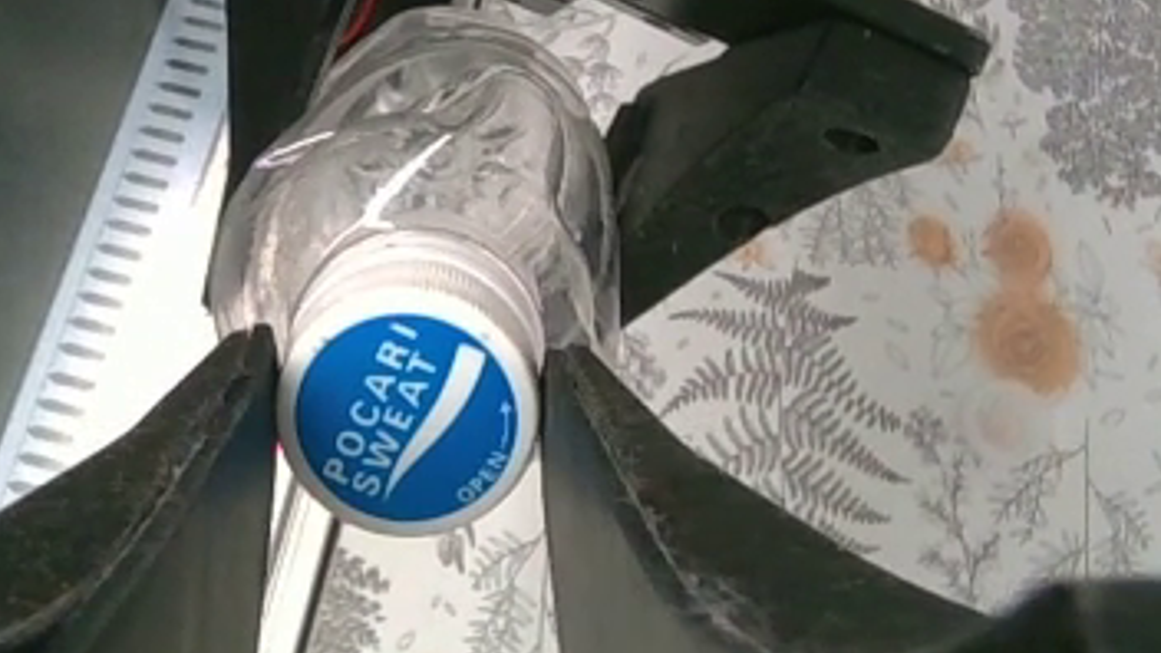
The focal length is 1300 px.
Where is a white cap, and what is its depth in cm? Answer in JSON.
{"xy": [410, 354], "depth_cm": 14.0}
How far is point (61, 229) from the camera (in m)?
0.528
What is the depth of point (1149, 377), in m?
0.535
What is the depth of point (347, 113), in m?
0.200
